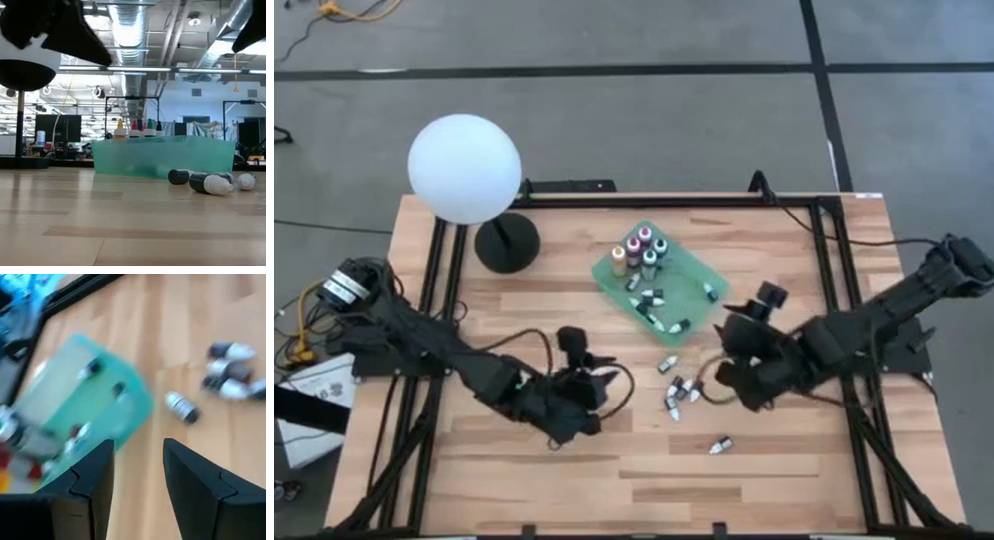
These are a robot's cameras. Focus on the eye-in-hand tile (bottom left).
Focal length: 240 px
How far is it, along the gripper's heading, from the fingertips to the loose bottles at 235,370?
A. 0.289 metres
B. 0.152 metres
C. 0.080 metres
B
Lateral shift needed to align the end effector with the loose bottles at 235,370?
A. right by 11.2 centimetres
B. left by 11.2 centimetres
A
